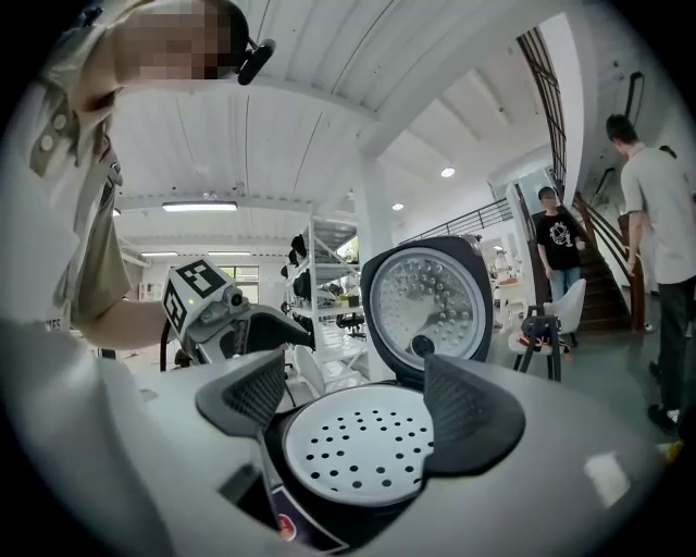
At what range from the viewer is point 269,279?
5.33 metres

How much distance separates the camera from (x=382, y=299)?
345 mm

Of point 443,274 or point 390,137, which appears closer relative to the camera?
point 443,274

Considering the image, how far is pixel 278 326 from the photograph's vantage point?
0.23 m

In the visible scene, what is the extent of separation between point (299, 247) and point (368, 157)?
118.6 cm

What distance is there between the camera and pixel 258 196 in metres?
2.32

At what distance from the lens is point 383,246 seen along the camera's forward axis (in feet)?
4.52

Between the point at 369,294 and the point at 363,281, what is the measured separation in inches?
1.25

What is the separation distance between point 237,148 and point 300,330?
88.75 inches

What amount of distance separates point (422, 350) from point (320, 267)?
120.6cm

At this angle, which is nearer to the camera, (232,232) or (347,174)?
(347,174)

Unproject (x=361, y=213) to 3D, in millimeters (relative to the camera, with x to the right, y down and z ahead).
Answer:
(79, -552, 1443)

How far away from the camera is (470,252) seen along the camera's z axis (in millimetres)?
196

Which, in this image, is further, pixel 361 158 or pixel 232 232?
pixel 232 232

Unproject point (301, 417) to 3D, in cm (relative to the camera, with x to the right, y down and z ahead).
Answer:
(-8.6, 24.1, 21.6)

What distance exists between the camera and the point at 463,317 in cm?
21.8

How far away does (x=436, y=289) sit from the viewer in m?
0.25

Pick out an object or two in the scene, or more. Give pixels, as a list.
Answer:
- plate (365, 446)
